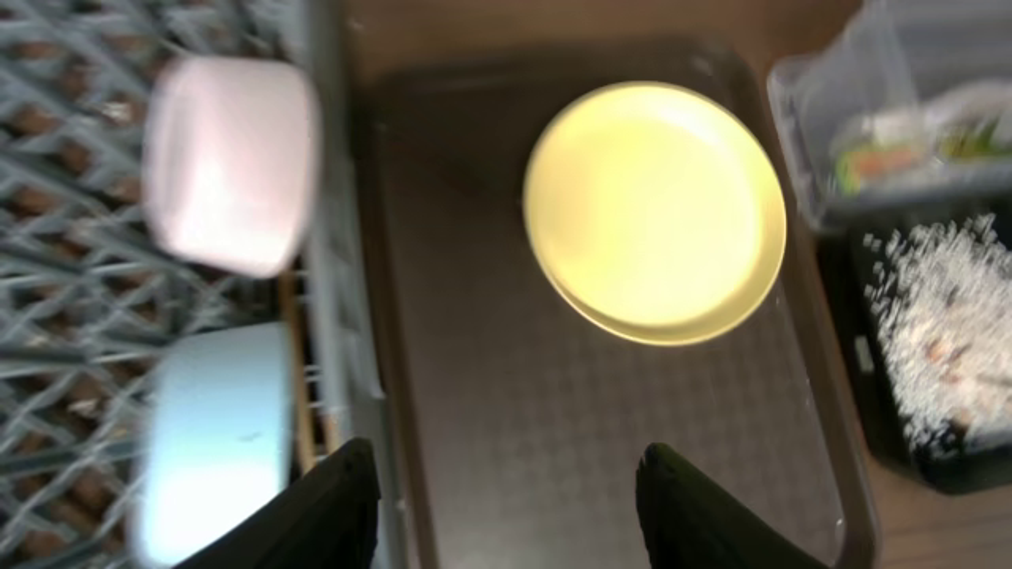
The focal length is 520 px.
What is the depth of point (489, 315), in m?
0.343
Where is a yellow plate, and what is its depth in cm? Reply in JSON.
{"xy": [655, 215], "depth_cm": 36.6}
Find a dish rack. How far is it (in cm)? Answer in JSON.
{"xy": [103, 299], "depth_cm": 30.8}
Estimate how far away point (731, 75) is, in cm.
39.1
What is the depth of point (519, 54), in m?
0.379
